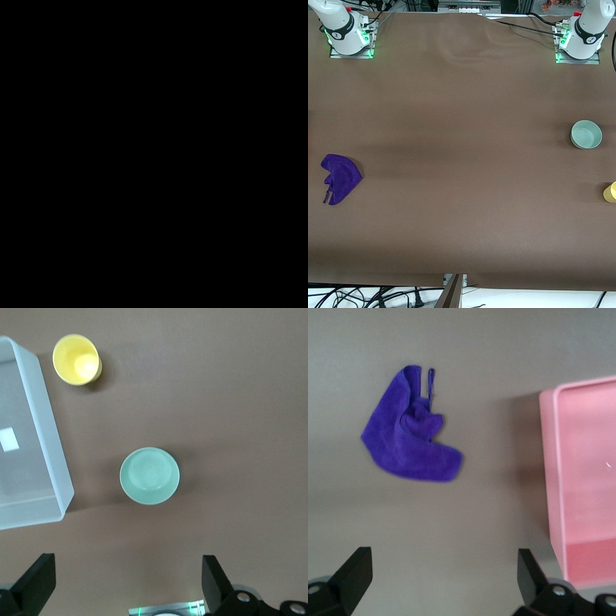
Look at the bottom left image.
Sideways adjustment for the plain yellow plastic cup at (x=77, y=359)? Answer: The lateral move that lines the hand up with the plain yellow plastic cup at (x=77, y=359) is 12.2cm to the left.
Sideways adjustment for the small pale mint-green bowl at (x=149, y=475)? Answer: The lateral move that lines the hand up with the small pale mint-green bowl at (x=149, y=475) is 1.7cm to the right.
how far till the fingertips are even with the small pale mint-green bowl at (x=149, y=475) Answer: In the pointing direction, the distance still to close between the jaws and the small pale mint-green bowl at (x=149, y=475) is 38.6cm.
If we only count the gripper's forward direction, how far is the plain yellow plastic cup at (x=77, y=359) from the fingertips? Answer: In the gripper's forward direction, the gap from the tips to the plain yellow plastic cup at (x=77, y=359) measures 33.6cm.
